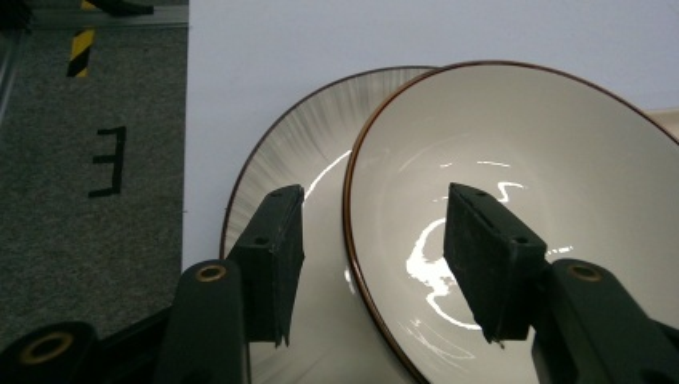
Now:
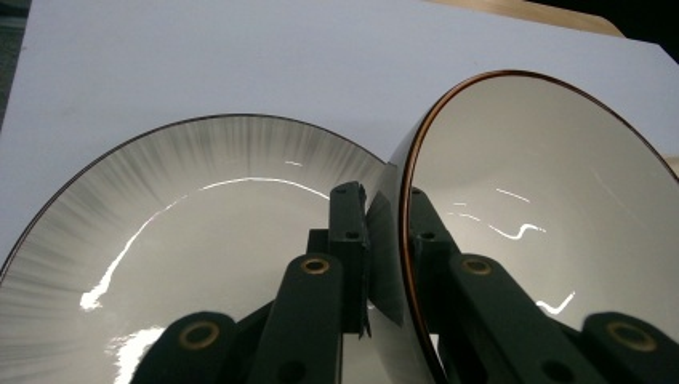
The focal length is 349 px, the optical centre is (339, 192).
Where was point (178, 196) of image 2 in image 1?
[341, 154]
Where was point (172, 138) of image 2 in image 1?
[336, 96]
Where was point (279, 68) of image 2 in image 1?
[414, 19]
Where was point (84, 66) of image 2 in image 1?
[238, 38]
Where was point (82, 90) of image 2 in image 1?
[240, 60]
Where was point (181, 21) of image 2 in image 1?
out of view
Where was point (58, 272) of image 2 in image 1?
hidden
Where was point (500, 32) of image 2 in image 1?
out of view
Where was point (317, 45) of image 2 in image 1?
out of view
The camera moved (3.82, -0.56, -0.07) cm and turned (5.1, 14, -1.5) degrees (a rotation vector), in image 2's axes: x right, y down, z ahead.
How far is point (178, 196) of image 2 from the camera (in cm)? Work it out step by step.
In image 1: (341, 154)
Lens distortion: small
Corrected for the turn = (341, 154) rotated by (-5.1, -14, 1.5) degrees = (255, 184)
Shift in x = 255 - 178 = 77 px
Pixels from centre = 255 - 339 = -84 px
Depth = (focal length * move right - pixels from centre * move ahead) / shift = (349 * 3.82 - (-84) * (-0.07)) / 77 = (1333.18 - 5.88) / 77 = 1327.3 / 77 = 17.2 cm
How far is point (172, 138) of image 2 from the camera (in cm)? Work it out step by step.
In image 1: (336, 96)
Lens distortion: small
Corrected for the turn = (336, 96) rotated by (-5.1, -14, 1.5) degrees = (252, 125)
Shift in x = 252 - 172 = 80 px
Pixels from centre = 252 - 339 = -87 px
Depth = (focal length * move right - pixels from centre * move ahead) / shift = (349 * 3.82 - (-87) * (-0.07)) / 80 = (1333.18 - 6.09) / 80 = 1327.09 / 80 = 16.6 cm
